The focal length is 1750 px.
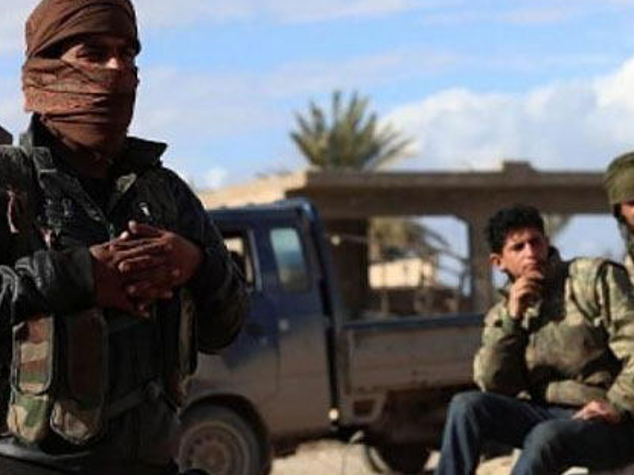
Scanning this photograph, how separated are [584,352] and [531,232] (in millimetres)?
511

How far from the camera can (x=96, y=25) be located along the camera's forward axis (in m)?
3.53

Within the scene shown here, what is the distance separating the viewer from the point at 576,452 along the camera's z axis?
644 cm

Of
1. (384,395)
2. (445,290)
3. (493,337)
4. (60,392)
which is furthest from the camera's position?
(445,290)

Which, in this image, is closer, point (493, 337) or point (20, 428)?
point (20, 428)

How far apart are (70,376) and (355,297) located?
13695 mm

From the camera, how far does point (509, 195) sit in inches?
739

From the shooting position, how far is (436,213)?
18.6 m

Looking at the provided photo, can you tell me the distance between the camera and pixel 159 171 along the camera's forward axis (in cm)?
373

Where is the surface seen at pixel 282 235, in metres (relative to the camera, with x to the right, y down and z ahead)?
(-0.22, -0.01, 11.32)

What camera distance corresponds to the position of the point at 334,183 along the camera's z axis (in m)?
17.7

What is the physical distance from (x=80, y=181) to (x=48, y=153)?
0.34ft

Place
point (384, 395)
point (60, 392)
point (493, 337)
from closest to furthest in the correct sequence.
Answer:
point (60, 392) < point (493, 337) < point (384, 395)

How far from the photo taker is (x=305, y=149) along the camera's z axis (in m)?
32.1

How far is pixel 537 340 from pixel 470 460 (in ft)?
1.84

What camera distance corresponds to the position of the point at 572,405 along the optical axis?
22.0 feet

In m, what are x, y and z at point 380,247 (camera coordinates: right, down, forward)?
(0.66, 0.10, 18.29)

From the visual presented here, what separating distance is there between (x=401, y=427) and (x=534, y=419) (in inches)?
214

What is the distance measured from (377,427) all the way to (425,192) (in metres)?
6.86

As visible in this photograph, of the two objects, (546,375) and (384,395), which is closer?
(546,375)

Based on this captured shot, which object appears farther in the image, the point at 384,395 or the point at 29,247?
the point at 384,395

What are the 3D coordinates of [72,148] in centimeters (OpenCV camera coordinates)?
(-50, -18, 363)

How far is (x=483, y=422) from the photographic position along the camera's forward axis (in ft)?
21.7
